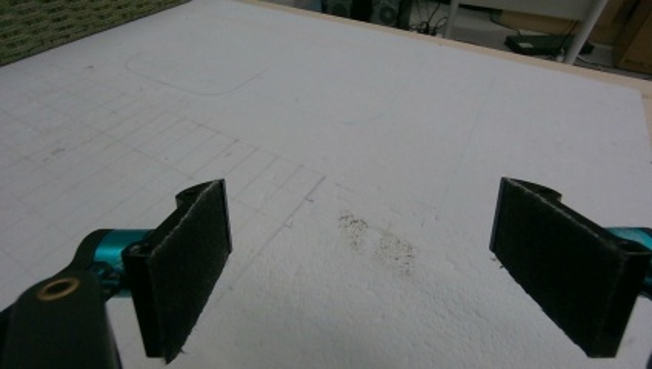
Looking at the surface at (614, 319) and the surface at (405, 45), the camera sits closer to the surface at (614, 319).
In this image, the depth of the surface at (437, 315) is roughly 15.8 cm.
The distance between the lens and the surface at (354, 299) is 16.4 cm.
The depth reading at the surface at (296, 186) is 22.0 cm.
